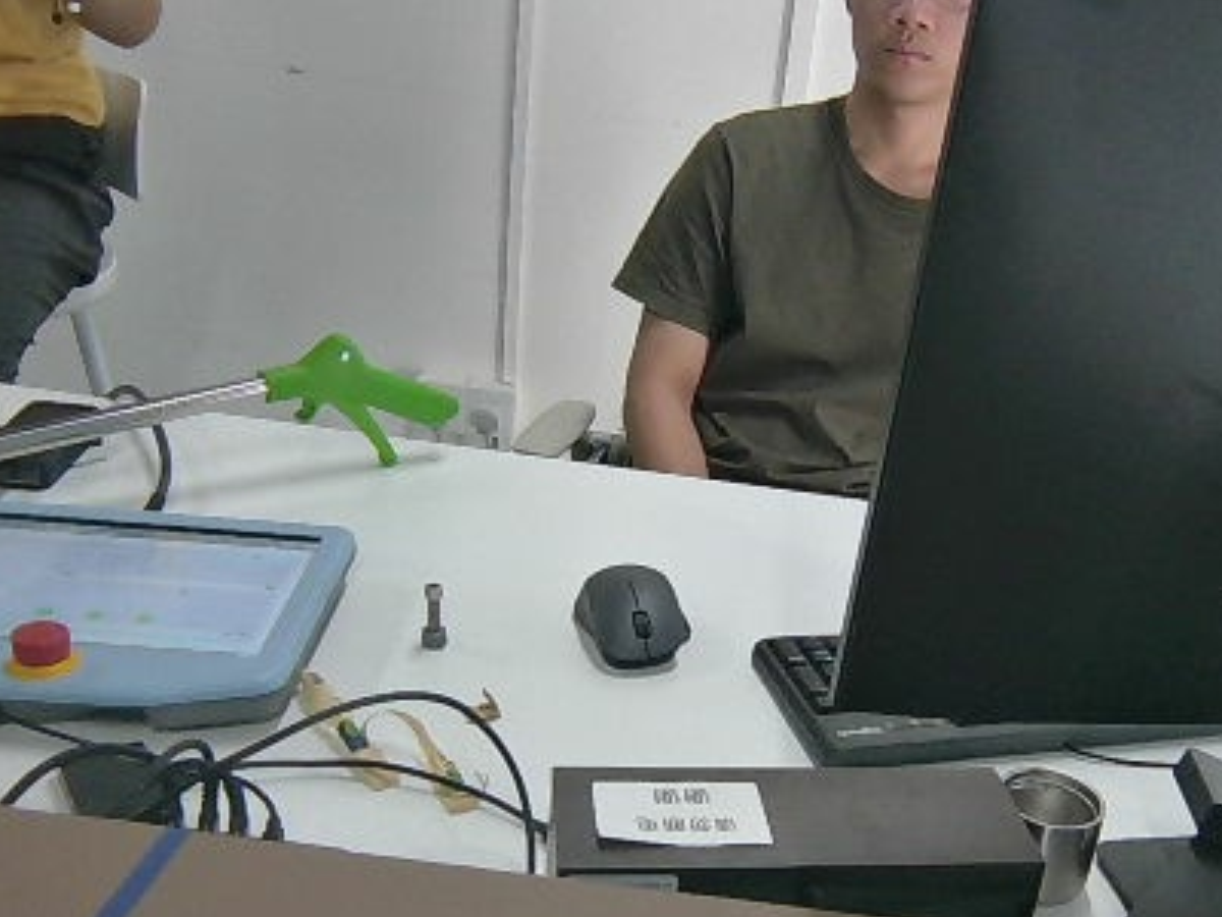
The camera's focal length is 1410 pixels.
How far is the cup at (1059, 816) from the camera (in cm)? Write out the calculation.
Real size ≈ 6.7 cm
Opposite edges: (1046, 768), (1081, 891)
Size in the image = √((1081 - 1046)² + (891 - 768)²) = 128 px
Distance = focal length × real size / size in the image = 1410 × 6.7 / 128 = 73.8 cm
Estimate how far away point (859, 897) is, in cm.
64.8
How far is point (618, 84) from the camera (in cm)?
225.3
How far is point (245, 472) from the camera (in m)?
1.102
